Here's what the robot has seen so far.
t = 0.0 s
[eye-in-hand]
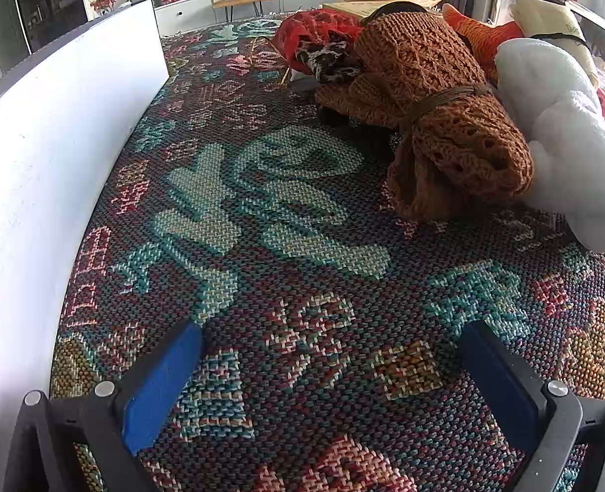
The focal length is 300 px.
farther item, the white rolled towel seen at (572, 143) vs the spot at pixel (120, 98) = spot at pixel (120, 98)
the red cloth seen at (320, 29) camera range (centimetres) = 13.5
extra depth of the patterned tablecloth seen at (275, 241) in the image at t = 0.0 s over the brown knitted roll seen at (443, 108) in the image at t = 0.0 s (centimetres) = 3.8
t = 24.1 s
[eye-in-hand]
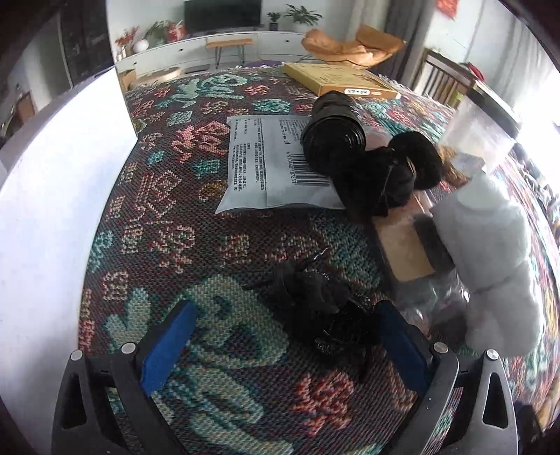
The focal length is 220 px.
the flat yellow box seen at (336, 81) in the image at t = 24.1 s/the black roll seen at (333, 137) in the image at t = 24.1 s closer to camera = black roll
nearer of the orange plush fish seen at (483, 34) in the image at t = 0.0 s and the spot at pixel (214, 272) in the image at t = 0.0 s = spot at pixel (214, 272) in the image at t = 0.0 s
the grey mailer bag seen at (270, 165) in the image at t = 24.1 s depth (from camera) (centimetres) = 13.6
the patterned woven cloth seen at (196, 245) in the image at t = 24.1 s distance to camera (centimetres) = 13.0
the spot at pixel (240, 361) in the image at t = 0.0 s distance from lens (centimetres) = 10.5
